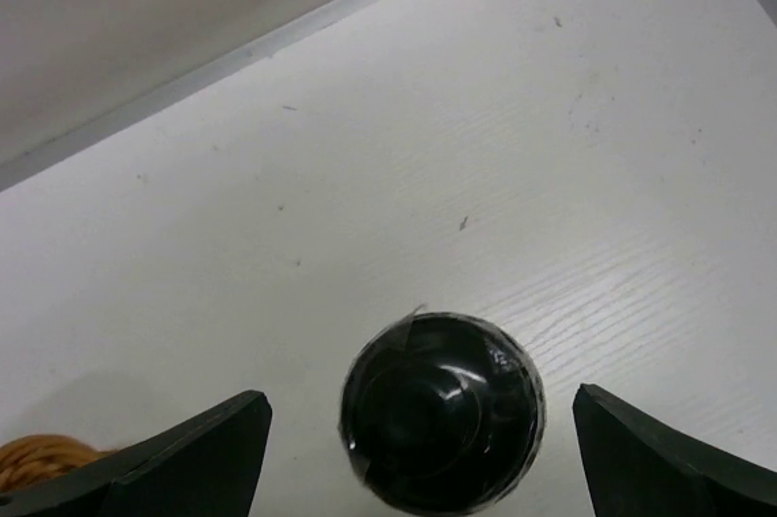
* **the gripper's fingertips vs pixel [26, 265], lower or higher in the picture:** lower
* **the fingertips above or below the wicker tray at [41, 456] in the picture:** above
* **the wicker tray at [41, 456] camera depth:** 20.3 centimeters
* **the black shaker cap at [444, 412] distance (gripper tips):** 1.9 centimeters
